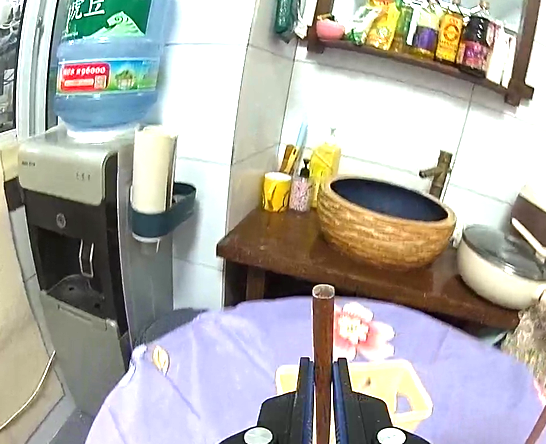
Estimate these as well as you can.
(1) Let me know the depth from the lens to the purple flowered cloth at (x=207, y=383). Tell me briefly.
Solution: About 455 mm.
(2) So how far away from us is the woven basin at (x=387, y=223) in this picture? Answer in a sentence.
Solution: I'd say 760 mm.
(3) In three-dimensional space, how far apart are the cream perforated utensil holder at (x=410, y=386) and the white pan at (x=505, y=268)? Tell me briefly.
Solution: About 537 mm, straight-line.
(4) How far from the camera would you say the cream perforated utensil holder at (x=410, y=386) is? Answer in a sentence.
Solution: Its depth is about 310 mm.
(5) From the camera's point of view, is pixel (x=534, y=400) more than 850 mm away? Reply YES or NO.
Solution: NO
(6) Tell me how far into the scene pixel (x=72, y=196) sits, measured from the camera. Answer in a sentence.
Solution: The depth is 667 mm.
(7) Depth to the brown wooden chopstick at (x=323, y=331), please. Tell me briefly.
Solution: Approximately 113 mm.
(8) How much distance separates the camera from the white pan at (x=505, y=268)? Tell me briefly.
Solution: Somewhere near 674 mm.
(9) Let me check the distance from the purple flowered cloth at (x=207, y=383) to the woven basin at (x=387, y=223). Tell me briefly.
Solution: Roughly 518 mm.
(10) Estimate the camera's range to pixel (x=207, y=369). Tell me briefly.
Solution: Roughly 480 mm from the viewpoint.
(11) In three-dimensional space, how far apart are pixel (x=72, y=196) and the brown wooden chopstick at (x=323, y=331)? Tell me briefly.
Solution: Best guess: 720 mm.
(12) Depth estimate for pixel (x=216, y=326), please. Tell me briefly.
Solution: Depth: 563 mm.
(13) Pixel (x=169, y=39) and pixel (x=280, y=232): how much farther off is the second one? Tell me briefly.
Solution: Roughly 174 mm.
